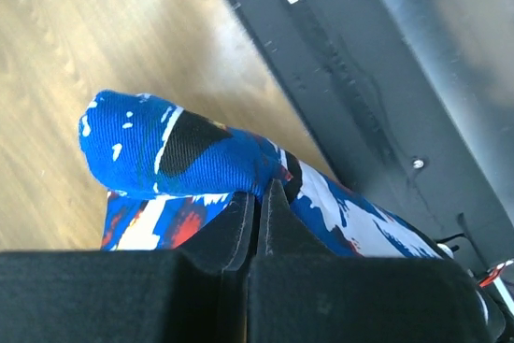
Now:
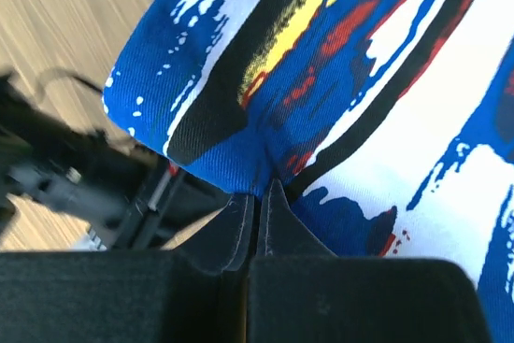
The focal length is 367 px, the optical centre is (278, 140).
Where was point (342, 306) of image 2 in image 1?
on the gripper
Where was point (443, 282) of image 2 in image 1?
on the gripper
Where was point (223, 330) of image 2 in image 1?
on the gripper
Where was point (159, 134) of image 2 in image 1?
moved
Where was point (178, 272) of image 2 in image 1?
on the gripper
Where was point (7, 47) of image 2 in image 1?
out of view
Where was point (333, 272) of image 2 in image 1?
on the gripper
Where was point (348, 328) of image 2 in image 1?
on the gripper
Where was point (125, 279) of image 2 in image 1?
on the gripper
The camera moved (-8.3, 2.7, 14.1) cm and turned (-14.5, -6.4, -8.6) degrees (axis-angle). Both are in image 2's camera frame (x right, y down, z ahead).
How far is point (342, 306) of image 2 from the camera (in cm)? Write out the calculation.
Match in image 1: it moves with the camera, so can't triangulate
Estimated depth ≈ 3.1 cm
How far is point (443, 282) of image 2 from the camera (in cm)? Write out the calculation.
Match in image 1: it moves with the camera, so can't triangulate
Estimated depth ≈ 3.2 cm
